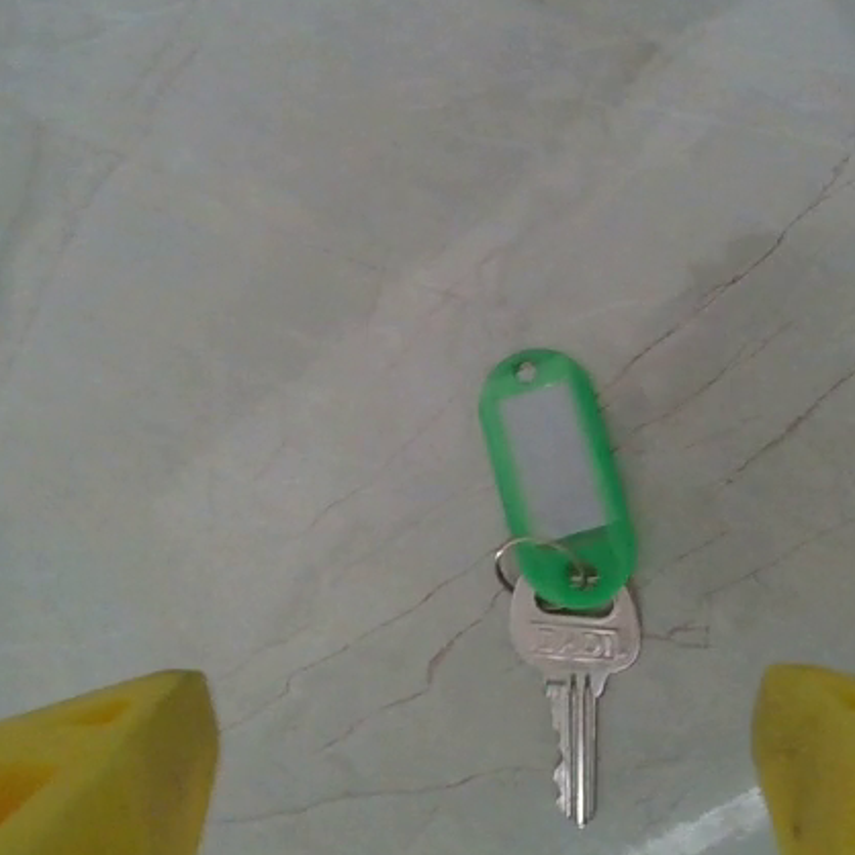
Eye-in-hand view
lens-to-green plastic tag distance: 14.9 centimetres.
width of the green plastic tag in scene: 2.3 centimetres.
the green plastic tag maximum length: 4.9 centimetres.
